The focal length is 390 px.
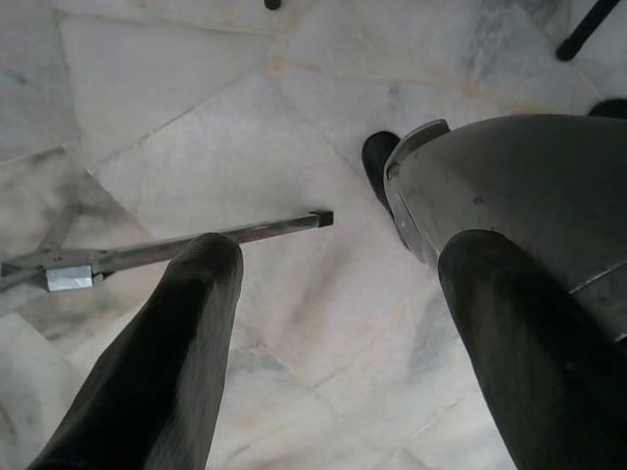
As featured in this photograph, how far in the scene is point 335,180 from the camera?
0.604 m

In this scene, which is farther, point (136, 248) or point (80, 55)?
point (80, 55)

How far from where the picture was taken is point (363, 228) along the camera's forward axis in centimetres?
61.5

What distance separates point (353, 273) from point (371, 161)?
0.603 feet

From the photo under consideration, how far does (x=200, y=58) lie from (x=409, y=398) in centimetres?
65.1

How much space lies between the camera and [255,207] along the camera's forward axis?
2.049 ft

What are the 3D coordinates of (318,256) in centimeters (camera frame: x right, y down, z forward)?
(0.8, 3.3, 63.2)

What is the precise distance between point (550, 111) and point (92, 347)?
85.5 centimetres

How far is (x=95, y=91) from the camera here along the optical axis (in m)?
0.605

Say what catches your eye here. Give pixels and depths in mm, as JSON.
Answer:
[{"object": "marble floor", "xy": [196, 128], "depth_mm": 605}]

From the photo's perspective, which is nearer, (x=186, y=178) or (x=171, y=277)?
(x=171, y=277)

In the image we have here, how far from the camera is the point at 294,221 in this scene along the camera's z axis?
0.551m

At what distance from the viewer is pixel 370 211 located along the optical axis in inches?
23.96

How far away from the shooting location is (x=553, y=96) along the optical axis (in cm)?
55.1

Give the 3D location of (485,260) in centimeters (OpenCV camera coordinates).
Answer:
(3.6, 0.5, 8.2)

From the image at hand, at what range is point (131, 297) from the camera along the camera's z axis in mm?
679

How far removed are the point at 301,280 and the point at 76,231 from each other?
1.292ft
